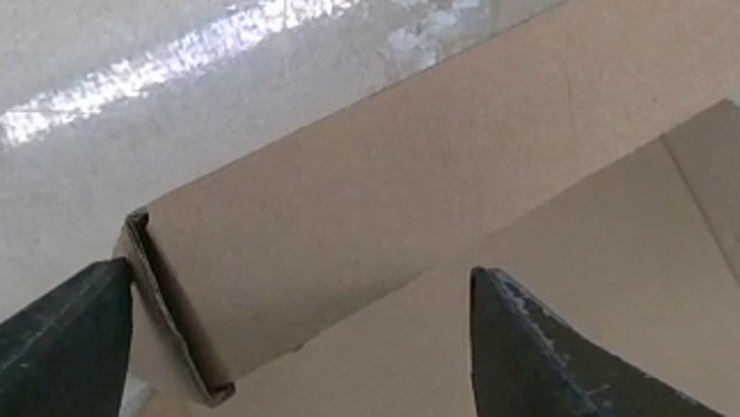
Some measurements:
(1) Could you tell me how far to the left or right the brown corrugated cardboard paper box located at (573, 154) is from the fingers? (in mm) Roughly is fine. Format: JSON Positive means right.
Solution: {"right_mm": 47}
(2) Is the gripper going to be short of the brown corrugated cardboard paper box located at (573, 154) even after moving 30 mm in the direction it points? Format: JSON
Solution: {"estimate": false}
